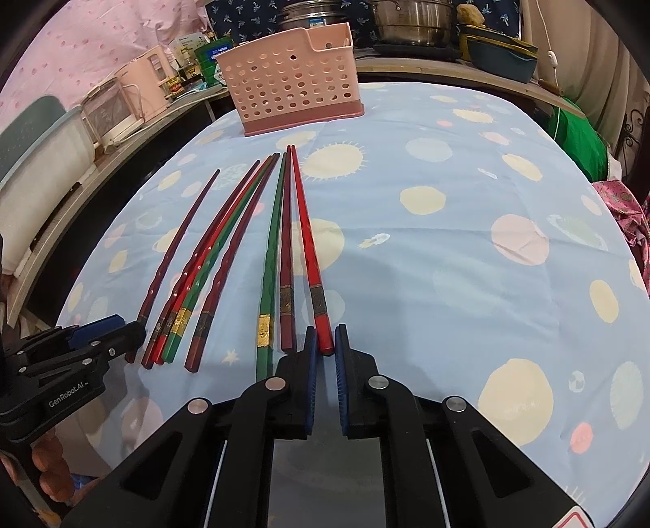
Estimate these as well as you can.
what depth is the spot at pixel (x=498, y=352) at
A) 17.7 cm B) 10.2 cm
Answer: B
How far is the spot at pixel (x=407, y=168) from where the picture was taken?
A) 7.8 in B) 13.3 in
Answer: A
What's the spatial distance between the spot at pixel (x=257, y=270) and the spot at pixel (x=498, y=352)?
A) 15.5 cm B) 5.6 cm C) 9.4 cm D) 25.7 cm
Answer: A
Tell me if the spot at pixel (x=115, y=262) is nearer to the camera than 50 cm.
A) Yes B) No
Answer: A
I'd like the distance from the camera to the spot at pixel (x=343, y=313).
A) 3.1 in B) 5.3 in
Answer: B
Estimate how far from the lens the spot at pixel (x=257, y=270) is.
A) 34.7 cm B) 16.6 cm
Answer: B
